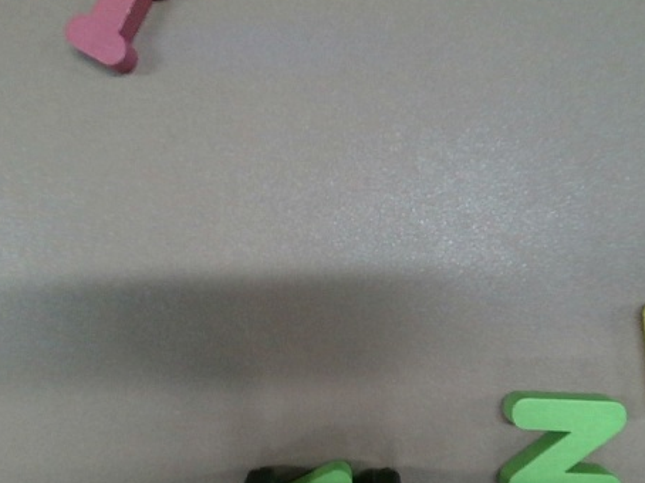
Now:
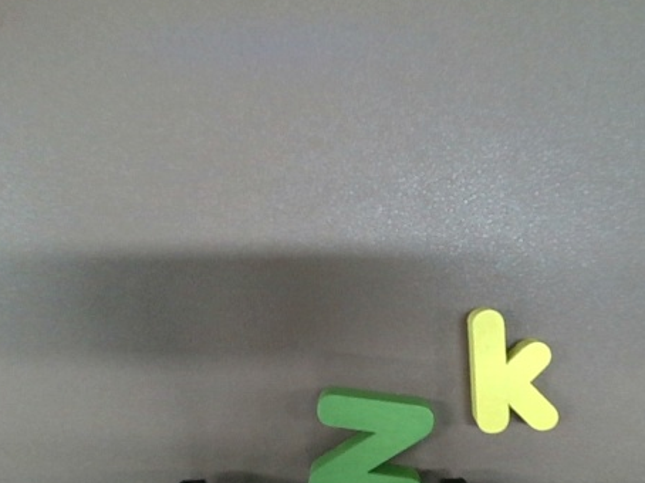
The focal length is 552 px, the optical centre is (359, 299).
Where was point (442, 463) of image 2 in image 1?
[635, 456]
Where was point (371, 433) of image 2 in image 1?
[566, 433]
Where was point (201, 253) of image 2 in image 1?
[377, 270]
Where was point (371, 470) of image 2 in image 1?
[568, 470]
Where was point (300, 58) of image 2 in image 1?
[462, 73]
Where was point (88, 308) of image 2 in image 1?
[268, 334]
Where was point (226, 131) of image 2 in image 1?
[394, 148]
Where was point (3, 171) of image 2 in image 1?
[175, 205]
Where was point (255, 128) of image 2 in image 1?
[422, 143]
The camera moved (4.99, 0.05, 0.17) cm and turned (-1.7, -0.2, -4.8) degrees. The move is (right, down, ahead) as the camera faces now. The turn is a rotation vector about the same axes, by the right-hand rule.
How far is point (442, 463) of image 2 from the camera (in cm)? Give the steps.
In image 1: (635, 456)
Lens distortion: small
Corrected for the turn = (635, 456) rotated by (1.7, 0.2, 4.8) degrees = (622, 461)
Parallax in x = 622 - 442 = 180 px
Pixels from centre = 622 - 359 = 263 px
Depth = (focal length * move right - pixels from centre * move ahead) / parallax = (552 * 4.99 - 263 * 0.17) / 180 = (2754.48 - 44.71) / 180 = 2709.77 / 180 = 15.1 cm
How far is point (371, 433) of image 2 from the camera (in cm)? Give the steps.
In image 1: (566, 433)
Lens distortion: small
Corrected for the turn = (566, 433) rotated by (1.7, 0.2, 4.8) degrees = (556, 433)
Parallax in x = 556 - 371 = 185 px
Pixels from centre = 556 - 359 = 197 px
Depth = (focal length * move right - pixels from centre * move ahead) / parallax = (552 * 4.99 - 197 * 0.17) / 185 = (2754.48 - 33.49) / 185 = 2720.99 / 185 = 14.7 cm
